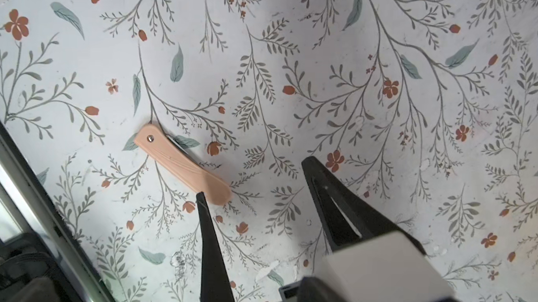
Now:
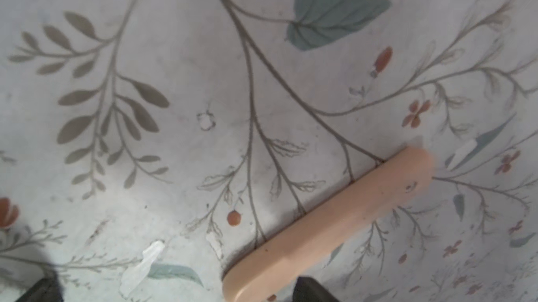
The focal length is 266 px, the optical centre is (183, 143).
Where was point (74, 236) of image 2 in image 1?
[266, 244]
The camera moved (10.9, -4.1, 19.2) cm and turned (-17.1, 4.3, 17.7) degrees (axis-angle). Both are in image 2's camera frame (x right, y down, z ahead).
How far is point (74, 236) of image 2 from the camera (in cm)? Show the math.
Match in image 1: (266, 244)
Lens distortion: small
Corrected for the turn = (266, 244) rotated by (17.1, -4.3, -17.7) degrees = (254, 136)
Parallax in x = 254 − 74 = 180 px
Pixels from centre = 254 − 183 = 71 px
Depth = (focal length × move right − pixels from centre × move ahead) / parallax = (266 × 10.9 − 71 × 19.2) / 180 = (2899.4 − 1363.2) / 180 = 1536.2 / 180 = 8.5 cm
